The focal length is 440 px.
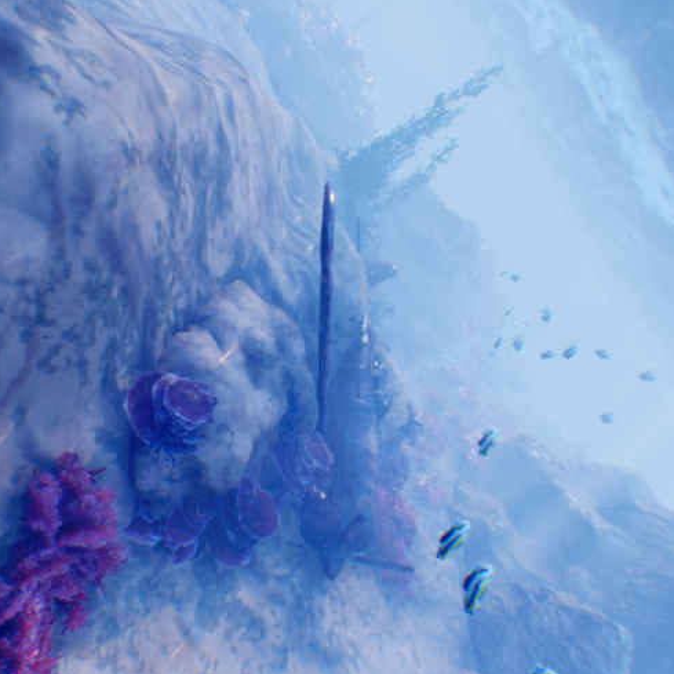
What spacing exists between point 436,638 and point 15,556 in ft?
37.3

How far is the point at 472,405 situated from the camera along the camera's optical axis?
83.7 ft

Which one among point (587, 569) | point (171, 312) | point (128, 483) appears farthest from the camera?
point (587, 569)

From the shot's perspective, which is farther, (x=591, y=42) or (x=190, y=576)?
(x=591, y=42)

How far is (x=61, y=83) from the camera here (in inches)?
152

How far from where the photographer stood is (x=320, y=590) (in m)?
9.62

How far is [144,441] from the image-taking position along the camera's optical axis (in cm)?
629

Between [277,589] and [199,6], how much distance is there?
19.1 m

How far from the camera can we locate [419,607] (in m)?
12.6

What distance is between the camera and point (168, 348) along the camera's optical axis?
697cm

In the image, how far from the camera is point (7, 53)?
11.4 ft

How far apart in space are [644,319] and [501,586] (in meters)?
41.0

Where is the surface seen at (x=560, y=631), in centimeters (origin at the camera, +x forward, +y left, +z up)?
(1183, -539, -714)

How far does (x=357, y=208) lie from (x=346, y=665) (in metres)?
16.2

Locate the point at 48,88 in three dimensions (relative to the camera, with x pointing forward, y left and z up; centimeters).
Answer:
(375, 269, 231)

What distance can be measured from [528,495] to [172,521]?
1725 centimetres

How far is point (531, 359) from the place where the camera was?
253ft

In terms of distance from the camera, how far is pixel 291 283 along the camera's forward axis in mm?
10498

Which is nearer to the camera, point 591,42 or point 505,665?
point 505,665

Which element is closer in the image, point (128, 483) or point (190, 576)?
point (128, 483)

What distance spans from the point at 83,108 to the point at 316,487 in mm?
8009

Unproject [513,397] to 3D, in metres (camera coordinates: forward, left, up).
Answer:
(41.31, -15.57, -5.22)

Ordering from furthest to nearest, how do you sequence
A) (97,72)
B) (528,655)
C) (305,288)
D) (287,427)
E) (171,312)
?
(528,655) > (305,288) > (287,427) > (171,312) > (97,72)
